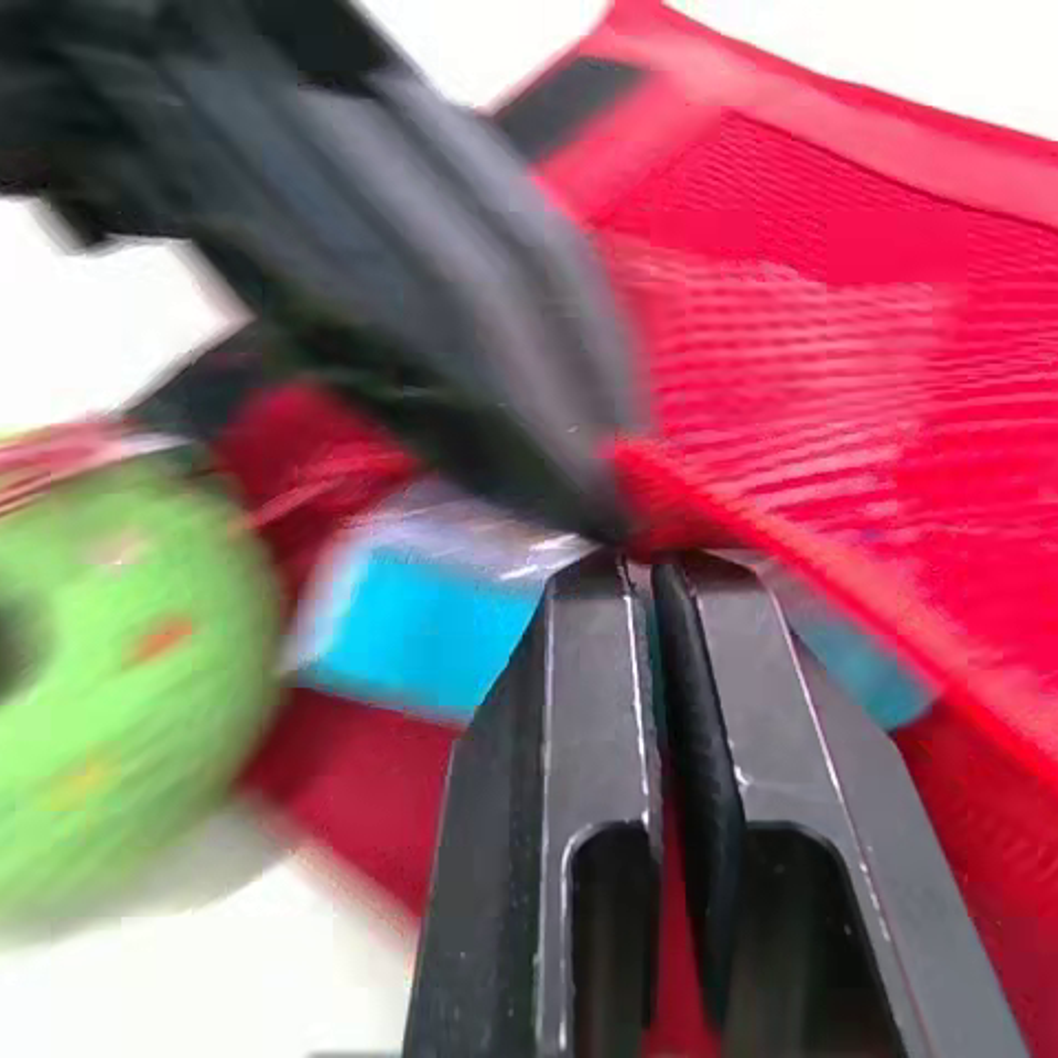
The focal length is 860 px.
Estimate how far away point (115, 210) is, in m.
0.109
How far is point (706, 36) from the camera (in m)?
0.219
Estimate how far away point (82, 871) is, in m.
0.107
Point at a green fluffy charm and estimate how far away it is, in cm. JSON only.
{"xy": [62, 605], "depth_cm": 11.6}
